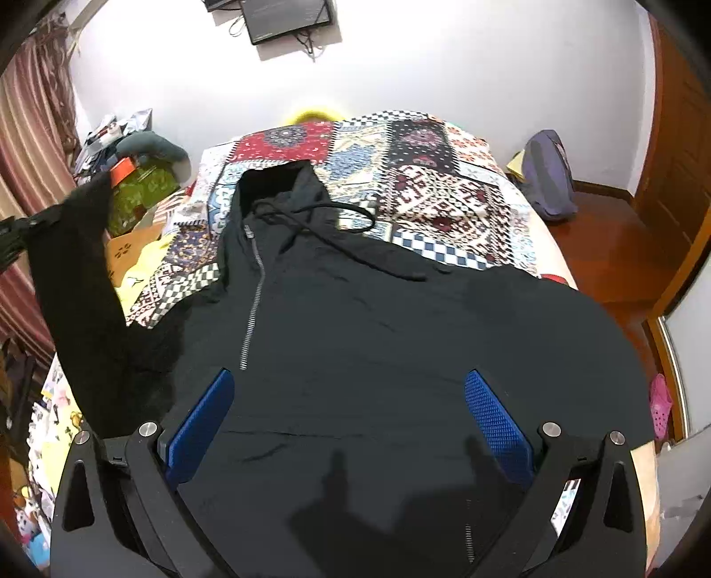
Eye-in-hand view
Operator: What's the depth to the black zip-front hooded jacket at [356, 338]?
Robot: around 260 millimetres
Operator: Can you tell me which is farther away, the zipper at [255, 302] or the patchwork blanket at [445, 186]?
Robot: the patchwork blanket
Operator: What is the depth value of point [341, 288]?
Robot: around 296 millimetres
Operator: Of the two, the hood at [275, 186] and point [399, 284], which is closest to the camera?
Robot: point [399, 284]
